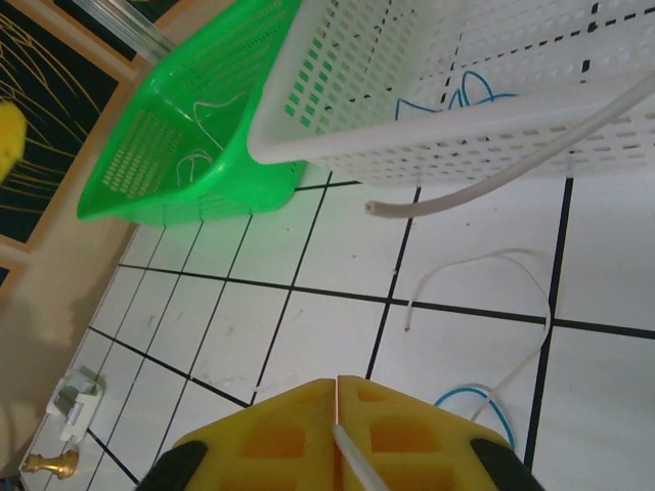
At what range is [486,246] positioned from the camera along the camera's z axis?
0.804 feet

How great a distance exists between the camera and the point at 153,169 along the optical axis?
60.7cm

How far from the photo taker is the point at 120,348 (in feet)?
1.638

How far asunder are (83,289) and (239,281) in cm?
40.9

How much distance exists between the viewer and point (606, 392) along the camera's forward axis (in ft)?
0.586

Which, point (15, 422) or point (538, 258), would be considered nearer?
point (538, 258)

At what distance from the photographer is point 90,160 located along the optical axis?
66.0cm

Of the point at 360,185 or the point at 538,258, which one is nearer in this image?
the point at 538,258

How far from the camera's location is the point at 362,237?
0.314 m

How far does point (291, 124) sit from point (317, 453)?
0.253 meters

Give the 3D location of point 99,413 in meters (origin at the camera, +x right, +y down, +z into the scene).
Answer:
(-0.263, 0.190, 0.463)

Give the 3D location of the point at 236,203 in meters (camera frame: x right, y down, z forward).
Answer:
(-0.084, -0.044, 0.377)

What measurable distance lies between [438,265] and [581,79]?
0.145 meters

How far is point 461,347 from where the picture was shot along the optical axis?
22.9 cm

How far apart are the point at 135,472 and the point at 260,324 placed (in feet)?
0.618

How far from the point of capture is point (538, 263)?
22.1cm

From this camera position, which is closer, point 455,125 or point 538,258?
point 455,125

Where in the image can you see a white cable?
(346, 450)
